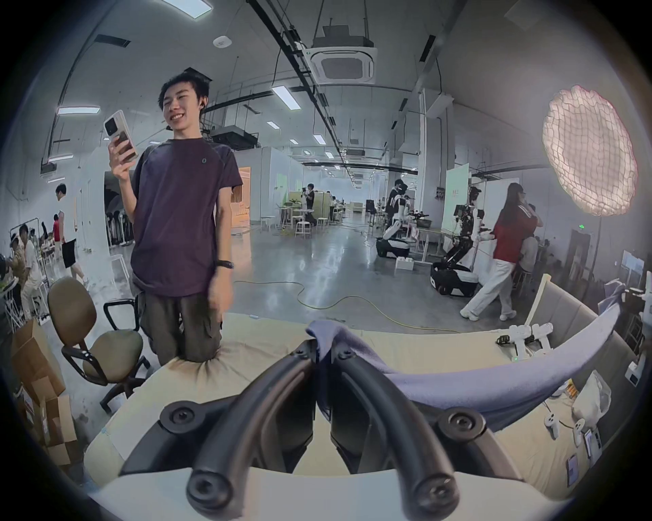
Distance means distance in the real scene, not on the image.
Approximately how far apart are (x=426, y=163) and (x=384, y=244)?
123.88 inches

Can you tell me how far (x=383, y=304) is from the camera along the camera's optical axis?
208.7cm

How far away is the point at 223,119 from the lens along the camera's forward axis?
4.849 m

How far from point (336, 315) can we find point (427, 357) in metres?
1.173

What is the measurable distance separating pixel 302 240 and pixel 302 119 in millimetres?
4380

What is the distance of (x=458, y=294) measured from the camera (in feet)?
7.268

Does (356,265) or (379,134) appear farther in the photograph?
(379,134)

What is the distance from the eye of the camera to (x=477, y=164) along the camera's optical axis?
483.7cm

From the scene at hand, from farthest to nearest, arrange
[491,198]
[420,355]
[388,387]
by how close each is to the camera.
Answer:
[491,198] > [420,355] > [388,387]

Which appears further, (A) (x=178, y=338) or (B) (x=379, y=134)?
(B) (x=379, y=134)

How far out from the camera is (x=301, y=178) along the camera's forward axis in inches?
267.27

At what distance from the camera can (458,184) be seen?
9.941 feet

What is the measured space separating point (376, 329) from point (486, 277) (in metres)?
2.262

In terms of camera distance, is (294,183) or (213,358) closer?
(213,358)

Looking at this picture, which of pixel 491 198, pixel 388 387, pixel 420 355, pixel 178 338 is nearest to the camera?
pixel 388 387

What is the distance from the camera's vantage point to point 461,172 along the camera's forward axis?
2.879 metres

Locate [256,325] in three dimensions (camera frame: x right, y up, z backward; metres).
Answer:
(-0.358, -0.331, -0.905)

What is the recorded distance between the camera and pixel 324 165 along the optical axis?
642.4cm

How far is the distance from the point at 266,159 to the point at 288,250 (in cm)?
401.7

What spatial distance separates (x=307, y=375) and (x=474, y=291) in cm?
323.0

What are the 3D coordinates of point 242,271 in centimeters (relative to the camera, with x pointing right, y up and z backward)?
(-129.0, -16.6, -277.2)

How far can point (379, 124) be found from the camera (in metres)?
5.735

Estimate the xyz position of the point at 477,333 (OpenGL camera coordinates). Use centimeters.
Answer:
(87.2, -42.1, -84.1)
